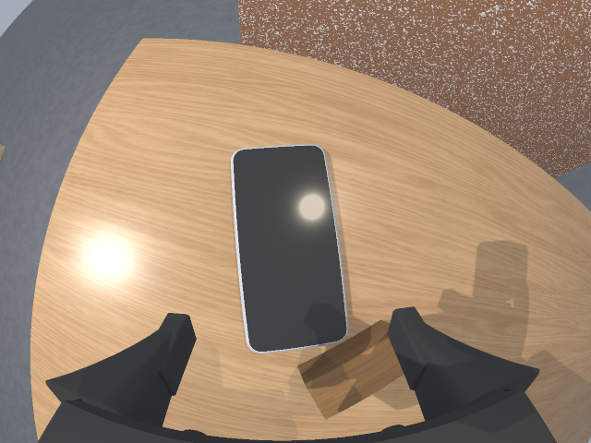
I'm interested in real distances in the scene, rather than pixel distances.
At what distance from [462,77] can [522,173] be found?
0.410 meters

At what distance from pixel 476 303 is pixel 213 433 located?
24.6 cm

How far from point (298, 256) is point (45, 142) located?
189.1 centimetres

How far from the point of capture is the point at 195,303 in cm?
16.4

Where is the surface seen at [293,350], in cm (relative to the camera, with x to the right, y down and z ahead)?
(-0.1, 8.6, 16.0)

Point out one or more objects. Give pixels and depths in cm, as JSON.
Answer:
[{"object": "phone", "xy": [287, 248], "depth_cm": 17.1}, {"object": "block", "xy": [351, 370], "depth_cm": 13.6}]

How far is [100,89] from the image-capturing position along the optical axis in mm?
1165

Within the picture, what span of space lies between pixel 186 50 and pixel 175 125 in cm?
9.5

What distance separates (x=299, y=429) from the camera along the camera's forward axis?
154 millimetres

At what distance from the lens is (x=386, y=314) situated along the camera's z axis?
17.9 centimetres

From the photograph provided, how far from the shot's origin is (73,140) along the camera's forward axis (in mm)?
1084

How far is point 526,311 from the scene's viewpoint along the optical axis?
19.7 cm

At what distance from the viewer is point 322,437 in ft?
0.505

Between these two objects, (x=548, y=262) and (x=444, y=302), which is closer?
(x=444, y=302)

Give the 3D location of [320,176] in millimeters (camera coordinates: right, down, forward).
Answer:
(18, -32, 184)

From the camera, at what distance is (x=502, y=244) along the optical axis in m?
0.206

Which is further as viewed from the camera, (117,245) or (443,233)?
(443,233)
